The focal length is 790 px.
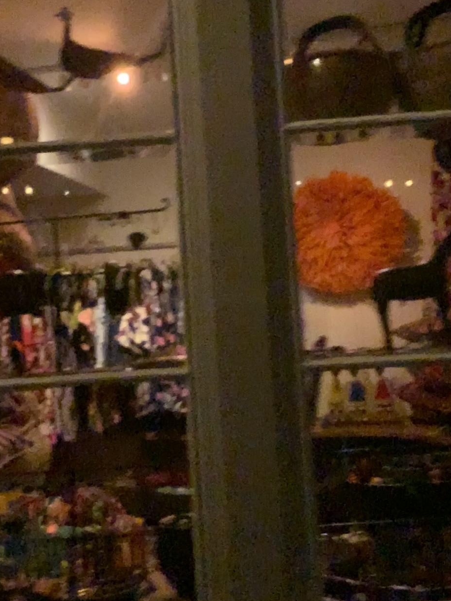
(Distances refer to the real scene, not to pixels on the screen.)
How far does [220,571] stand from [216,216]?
0.67 metres

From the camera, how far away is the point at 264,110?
4.98ft

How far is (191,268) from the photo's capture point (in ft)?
5.03

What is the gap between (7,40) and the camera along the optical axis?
9.57 feet

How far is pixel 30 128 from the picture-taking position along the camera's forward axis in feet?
8.67

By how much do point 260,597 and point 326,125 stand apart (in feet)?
3.03

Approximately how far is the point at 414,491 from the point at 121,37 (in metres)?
1.99

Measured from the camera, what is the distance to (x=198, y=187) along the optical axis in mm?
1515

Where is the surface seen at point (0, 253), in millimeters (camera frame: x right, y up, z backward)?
(-648, 136, -2247)

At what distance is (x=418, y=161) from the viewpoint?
3.93 m

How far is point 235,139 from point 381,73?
14.0 inches

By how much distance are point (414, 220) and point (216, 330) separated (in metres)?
2.83

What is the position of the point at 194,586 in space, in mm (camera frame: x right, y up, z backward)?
(-64, -592, -1669)

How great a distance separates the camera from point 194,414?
59.8 inches

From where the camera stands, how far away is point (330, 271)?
4.41m

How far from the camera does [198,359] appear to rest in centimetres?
152

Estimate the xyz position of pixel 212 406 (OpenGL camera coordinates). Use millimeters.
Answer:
(-24, -202, -1509)
